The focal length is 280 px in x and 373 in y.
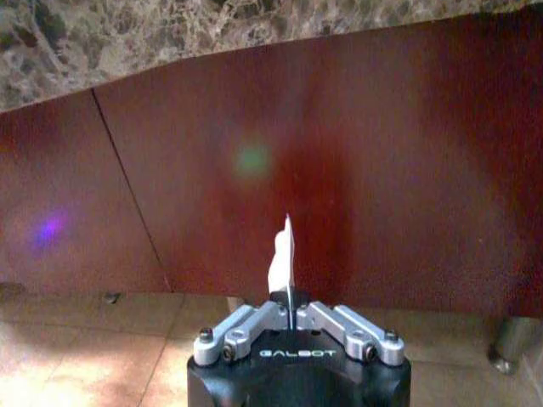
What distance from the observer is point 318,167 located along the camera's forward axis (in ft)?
1.44

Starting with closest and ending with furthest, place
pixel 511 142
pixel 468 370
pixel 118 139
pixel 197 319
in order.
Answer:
pixel 511 142, pixel 118 139, pixel 468 370, pixel 197 319

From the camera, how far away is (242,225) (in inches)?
20.38

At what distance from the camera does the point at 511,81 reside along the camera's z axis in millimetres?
339

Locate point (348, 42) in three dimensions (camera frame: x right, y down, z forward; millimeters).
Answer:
(98, -153, 352)

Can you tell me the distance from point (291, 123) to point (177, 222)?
0.28 meters

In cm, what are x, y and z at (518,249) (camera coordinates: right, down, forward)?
(39.9, 5.5, 43.9)

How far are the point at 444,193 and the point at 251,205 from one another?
1.021ft

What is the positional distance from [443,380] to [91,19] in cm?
83.0

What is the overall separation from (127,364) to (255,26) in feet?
2.60

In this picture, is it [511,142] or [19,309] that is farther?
[19,309]

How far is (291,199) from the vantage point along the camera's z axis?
473mm

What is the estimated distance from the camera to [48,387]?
0.79 meters

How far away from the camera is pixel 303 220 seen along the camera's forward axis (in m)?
0.49

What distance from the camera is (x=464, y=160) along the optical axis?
1.286ft

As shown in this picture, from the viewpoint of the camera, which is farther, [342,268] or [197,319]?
[197,319]

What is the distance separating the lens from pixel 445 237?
452 millimetres

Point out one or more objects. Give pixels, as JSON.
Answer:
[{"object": "white packet", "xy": [281, 257]}]
